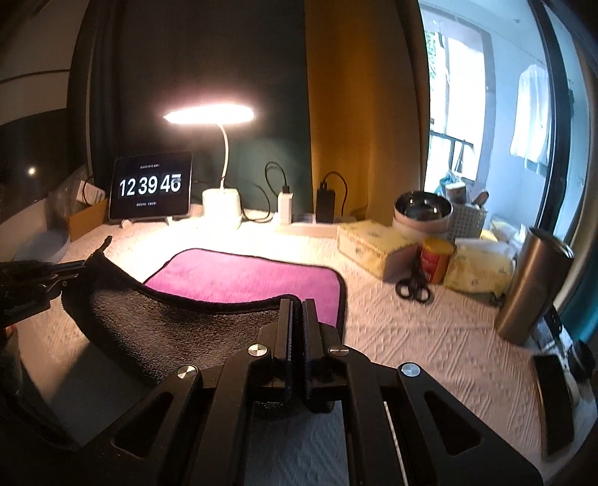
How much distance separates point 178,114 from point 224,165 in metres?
0.193

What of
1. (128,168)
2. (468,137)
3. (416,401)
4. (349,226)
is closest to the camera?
(416,401)

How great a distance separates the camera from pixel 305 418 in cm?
15.9

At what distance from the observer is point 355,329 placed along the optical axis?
25.9 cm

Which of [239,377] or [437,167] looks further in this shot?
[437,167]

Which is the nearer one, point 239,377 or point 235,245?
point 239,377

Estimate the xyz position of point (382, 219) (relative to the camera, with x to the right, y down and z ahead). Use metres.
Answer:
(0.202, -0.058, 0.512)

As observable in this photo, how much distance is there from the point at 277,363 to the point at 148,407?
0.155 ft

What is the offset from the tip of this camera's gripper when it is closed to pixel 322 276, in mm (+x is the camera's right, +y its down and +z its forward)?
(38, 13, 224)

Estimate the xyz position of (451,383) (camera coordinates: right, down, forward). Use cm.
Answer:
(16.6, 14.9, 17.1)

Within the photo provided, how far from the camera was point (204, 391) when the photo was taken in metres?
0.061

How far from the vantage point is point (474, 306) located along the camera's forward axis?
0.897 ft

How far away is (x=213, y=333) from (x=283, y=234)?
364 millimetres

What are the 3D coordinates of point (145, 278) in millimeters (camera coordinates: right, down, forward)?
(-249, 57, 316)

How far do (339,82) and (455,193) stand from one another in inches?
13.14

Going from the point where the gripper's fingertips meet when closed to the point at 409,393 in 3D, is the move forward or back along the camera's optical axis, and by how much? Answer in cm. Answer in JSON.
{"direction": "back", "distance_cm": 7.6}

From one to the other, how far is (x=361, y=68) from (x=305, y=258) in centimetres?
40.1

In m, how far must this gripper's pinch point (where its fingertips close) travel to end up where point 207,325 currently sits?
0.064

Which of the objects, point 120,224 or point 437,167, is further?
point 437,167

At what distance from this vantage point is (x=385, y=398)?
6.2cm

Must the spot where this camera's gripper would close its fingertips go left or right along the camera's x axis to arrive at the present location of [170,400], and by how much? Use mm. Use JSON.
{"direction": "left", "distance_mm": 41}

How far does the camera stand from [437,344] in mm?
224

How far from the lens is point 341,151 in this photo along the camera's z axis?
475mm

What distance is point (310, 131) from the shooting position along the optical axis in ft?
1.537

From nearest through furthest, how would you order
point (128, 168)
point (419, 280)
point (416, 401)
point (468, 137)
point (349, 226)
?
point (416, 401)
point (419, 280)
point (349, 226)
point (128, 168)
point (468, 137)

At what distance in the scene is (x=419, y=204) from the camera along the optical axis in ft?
1.360

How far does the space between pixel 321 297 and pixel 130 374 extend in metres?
0.248
